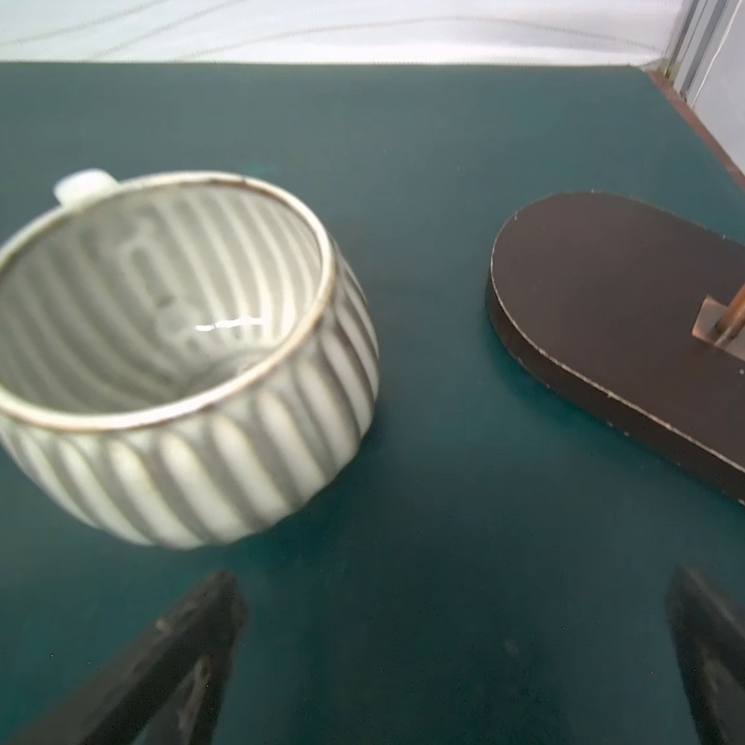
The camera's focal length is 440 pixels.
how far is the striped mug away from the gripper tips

Around 128 mm to the striped mug.

